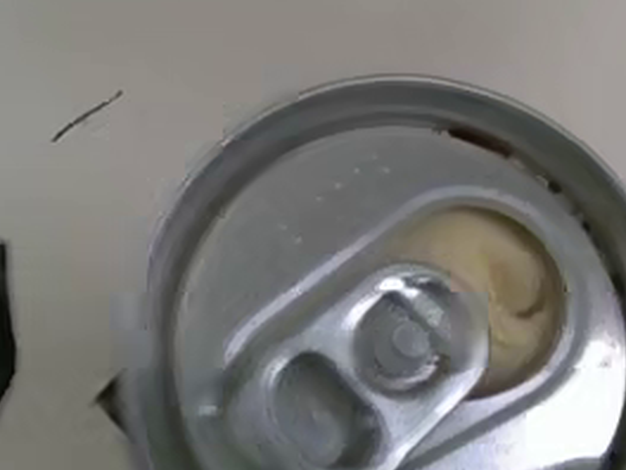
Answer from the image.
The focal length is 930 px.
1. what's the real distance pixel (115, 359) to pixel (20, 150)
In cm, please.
As the crow flies, pixel (115, 359) to pixel (20, 150) is 6.1 centimeters.
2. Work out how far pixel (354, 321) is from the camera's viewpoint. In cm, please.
The depth at pixel (354, 321) is 9.4 centimeters.
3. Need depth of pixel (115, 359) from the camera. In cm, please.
The camera sees pixel (115, 359) at a depth of 23.6 centimeters.
